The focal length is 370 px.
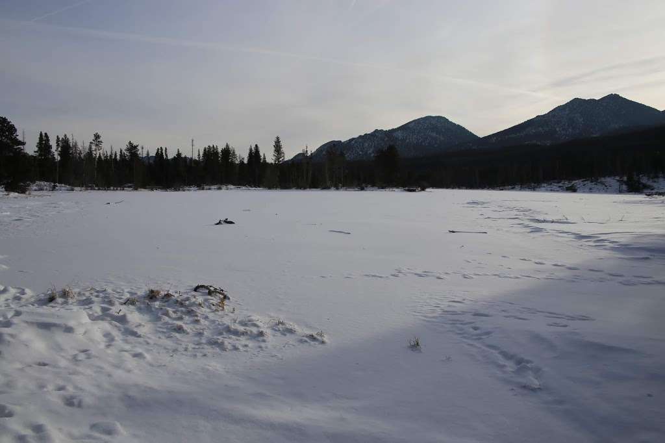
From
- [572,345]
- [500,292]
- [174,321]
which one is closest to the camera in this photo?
[572,345]

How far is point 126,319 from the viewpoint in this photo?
4.30 m

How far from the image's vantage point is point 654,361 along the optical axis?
3.22 m

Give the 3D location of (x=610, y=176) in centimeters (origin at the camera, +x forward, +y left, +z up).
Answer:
(7431, -5538, 898)

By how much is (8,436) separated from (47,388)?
631 millimetres

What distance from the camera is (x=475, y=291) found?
221 inches

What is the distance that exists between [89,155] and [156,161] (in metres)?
13.6

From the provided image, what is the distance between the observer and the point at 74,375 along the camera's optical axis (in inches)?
120

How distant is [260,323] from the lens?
431 cm

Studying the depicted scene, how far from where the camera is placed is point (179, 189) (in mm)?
58812

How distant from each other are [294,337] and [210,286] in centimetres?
203

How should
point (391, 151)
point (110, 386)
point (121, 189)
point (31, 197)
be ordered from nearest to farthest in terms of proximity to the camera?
point (110, 386)
point (31, 197)
point (121, 189)
point (391, 151)

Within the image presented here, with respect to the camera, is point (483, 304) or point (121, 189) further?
point (121, 189)

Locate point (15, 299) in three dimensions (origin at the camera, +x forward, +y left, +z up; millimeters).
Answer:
(4770, 4052, -1000)

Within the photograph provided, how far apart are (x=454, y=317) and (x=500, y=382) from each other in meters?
1.48

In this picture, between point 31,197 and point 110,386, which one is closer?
point 110,386

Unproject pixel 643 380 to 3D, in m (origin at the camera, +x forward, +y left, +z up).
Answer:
(2.98, -2.48, -1.27)

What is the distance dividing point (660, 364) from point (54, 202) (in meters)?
27.8

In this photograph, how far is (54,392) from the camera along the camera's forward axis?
2.77 meters

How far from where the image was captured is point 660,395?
277 cm

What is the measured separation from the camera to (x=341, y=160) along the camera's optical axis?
7444cm

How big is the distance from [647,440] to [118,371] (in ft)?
12.7

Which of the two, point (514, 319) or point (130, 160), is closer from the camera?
point (514, 319)
